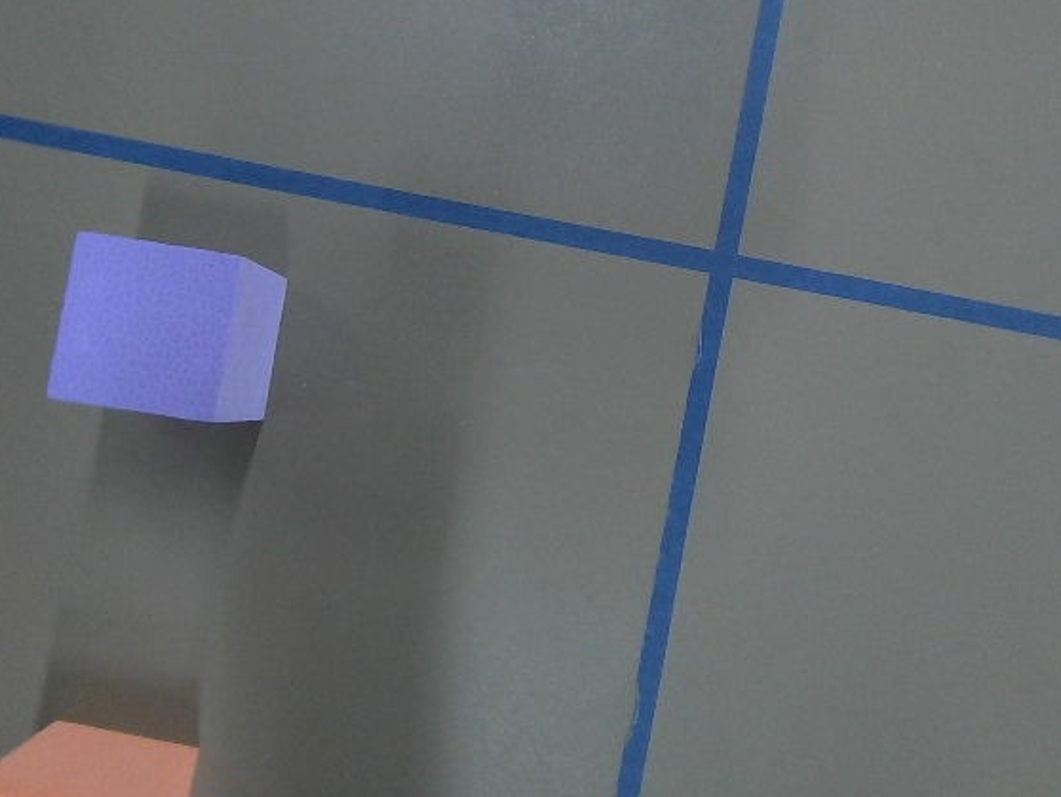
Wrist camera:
how wide would u say the purple block at column 168, row 330 is
Answer in cm. Round it. Format: JSON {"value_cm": 8}
